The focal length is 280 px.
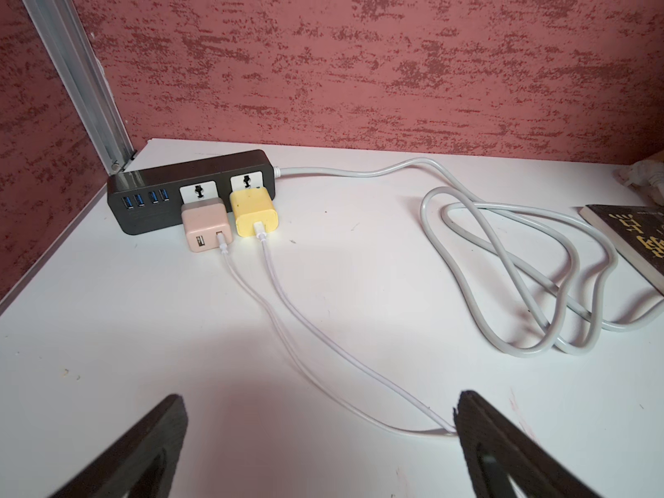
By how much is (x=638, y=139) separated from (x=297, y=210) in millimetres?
541

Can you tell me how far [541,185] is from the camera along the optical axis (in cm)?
41.3

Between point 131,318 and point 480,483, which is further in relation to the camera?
point 131,318

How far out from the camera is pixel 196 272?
25.7 centimetres

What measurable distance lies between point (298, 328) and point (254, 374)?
47 mm

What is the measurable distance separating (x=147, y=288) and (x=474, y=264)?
31.5 centimetres

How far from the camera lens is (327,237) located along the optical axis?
0.304 metres

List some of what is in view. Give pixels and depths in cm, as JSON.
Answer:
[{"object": "pink adapter", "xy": [205, 226], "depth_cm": 26.1}, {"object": "yellow adapter", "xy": [256, 213], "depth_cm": 28.0}, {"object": "black power strip", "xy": [192, 189], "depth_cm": 27.6}]

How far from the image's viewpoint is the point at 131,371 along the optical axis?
0.637ft

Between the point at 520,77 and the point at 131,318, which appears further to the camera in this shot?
the point at 520,77

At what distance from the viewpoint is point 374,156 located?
0.431 m

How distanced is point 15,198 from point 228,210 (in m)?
0.218

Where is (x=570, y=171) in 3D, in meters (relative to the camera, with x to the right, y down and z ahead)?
(0.368, -0.114, 0.448)

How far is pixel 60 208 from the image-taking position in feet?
1.096

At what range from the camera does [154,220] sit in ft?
0.909

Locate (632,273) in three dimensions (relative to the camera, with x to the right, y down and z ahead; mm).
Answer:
(314, 23, 306)

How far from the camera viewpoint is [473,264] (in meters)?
0.295

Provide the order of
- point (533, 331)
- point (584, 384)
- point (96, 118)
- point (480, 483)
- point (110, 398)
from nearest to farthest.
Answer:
point (480, 483) → point (110, 398) → point (584, 384) → point (533, 331) → point (96, 118)
